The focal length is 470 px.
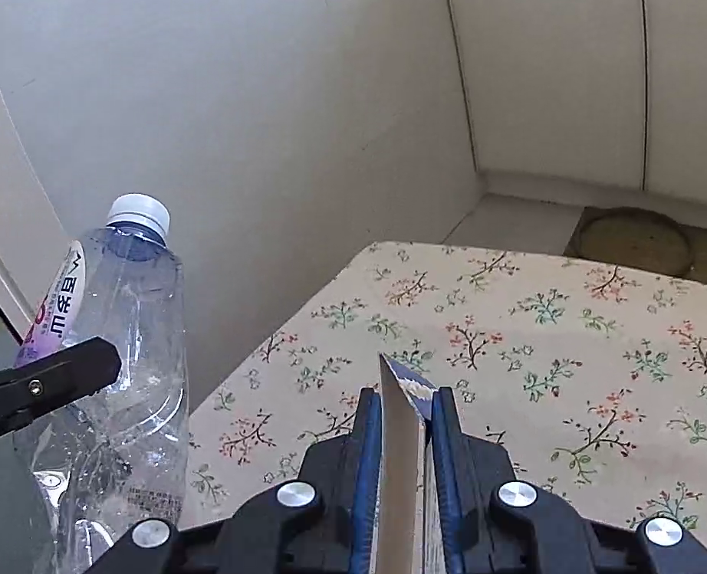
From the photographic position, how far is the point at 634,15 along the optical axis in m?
0.613

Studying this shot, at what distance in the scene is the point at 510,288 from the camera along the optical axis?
0.427 m

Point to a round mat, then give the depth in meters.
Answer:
(633,240), 0.829 meters

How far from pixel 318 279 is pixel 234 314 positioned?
165mm

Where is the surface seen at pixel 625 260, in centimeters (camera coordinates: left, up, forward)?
(-51.4, 5.1, 79.4)

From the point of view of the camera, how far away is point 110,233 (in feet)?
0.595

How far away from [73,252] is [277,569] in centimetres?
16.1

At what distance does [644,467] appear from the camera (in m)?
0.262

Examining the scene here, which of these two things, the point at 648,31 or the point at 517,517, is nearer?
the point at 517,517

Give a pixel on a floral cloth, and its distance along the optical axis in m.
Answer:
[606, 380], 0.322 m

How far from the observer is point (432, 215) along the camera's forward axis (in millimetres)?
959

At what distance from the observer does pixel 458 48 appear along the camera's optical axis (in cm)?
88.3

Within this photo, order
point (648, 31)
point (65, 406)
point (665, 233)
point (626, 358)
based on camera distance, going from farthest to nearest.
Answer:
point (665, 233)
point (648, 31)
point (626, 358)
point (65, 406)

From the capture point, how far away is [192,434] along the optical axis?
398 mm

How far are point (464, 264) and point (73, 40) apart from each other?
472 mm

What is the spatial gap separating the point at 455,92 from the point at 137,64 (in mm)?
687

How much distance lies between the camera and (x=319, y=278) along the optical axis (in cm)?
73.8

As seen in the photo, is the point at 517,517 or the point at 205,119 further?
the point at 205,119

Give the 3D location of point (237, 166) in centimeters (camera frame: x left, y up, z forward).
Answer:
(14.9, 15.1, 57.6)
